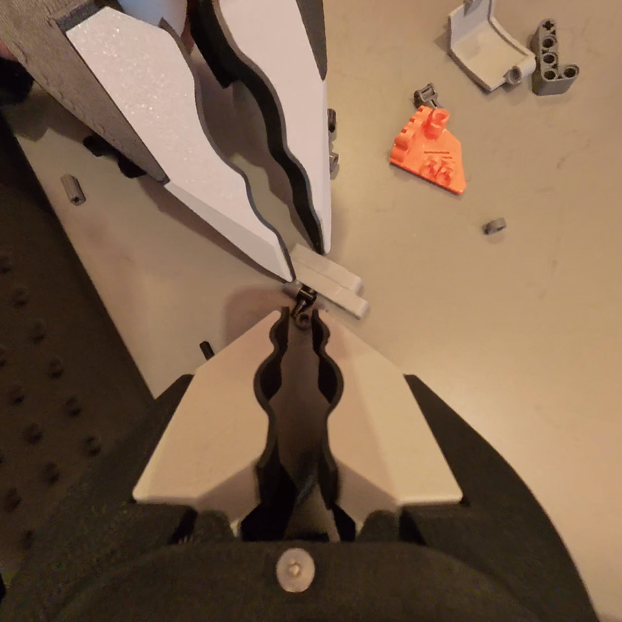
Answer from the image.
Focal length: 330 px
Question: Compare the depth of pixel [104, 563] and the small dark connector at [302, 305]. Which is farther? Reply in plain English.
Answer: The small dark connector at [302, 305], I'd say.

Question: Depth to pixel [358, 328], please. Roughly is fine. Reply in plain English.
Answer: It's 159 mm away.

Question: Camera-to-pixel [568, 56] range? Roughly is fine. Reply in plain English.
Answer: Roughly 173 mm from the viewpoint.

Question: Distance of pixel [220, 12] from the lens? Roughly is fine. Reply in plain English.
Answer: About 106 mm from the camera.

Question: Q: distance between the small dark connector at [302, 305] and pixel [96, 324]? Roughly is fine. Reply in plain English.
Answer: ~108 mm

Question: Estimate the real-world distance between pixel [572, 28] and pixel [220, 12]. Roughly is fine. Reply in plain English.
Answer: Approximately 172 mm.

Question: Tell me how far into the scene pixel [572, 28] sits, measured from the camera. Roughly is fine. Reply in plain English.
Answer: Roughly 176 mm.

Question: Looking at this photo, what's the depth of pixel [374, 187]? Roughly is fine. Reply in plain English.
Answer: It's 173 mm away.

